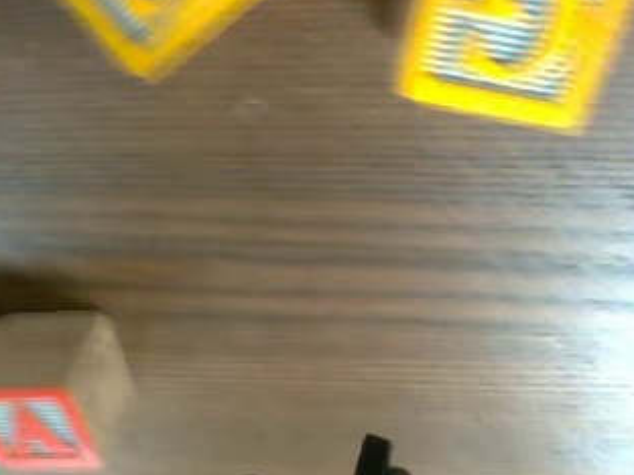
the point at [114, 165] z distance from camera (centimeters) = 16
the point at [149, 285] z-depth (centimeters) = 17
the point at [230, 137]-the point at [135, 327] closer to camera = point at [230, 137]
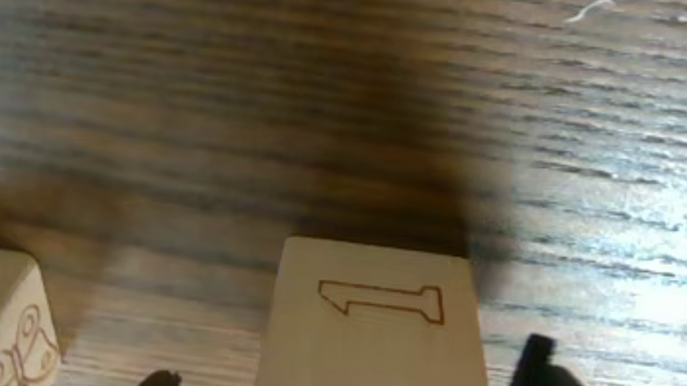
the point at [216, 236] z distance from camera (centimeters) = 10
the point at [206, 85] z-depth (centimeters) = 9
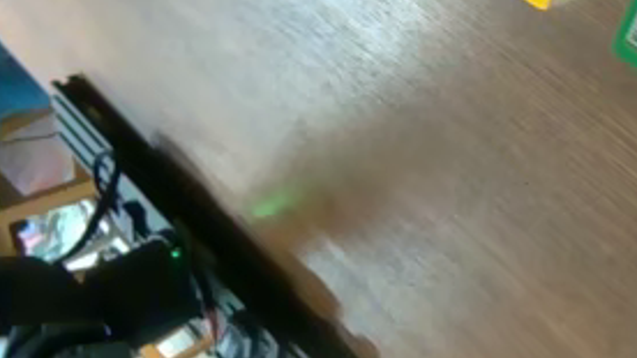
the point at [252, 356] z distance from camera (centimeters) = 53
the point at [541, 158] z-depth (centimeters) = 29
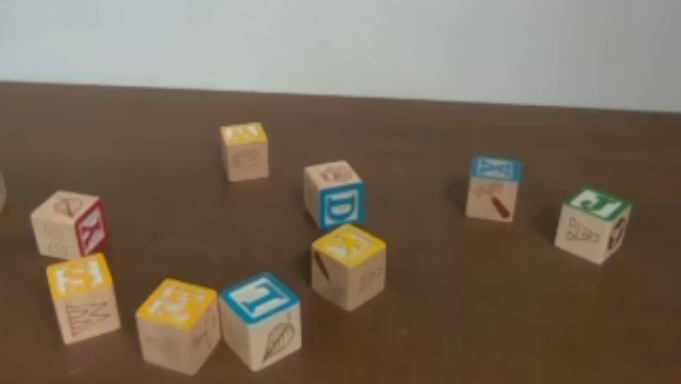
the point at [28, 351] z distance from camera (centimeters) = 34
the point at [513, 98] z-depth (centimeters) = 62
